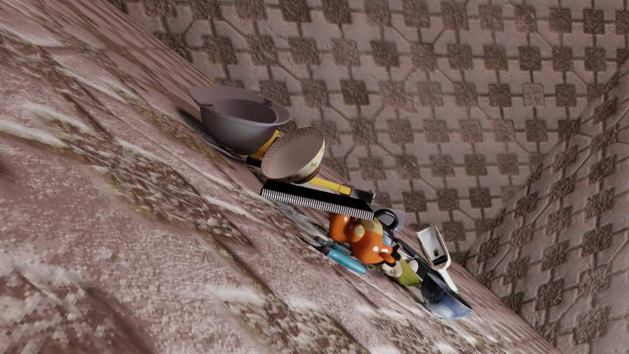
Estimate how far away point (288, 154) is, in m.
0.903
